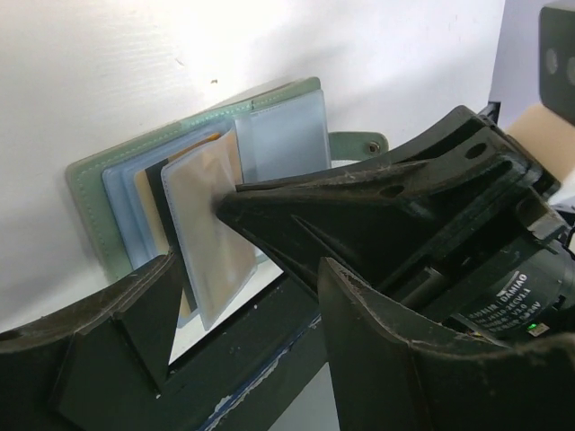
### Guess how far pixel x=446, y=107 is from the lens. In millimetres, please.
Approximately 473 millimetres.

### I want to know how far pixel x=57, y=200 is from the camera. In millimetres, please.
Approximately 146 millimetres.

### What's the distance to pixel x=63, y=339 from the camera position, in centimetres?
Approximately 6.6 centimetres.

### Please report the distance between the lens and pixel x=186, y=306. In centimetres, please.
Approximately 20.4 centimetres.

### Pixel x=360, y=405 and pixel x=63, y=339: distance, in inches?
Approximately 2.4 inches.

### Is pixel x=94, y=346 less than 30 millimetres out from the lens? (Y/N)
N.

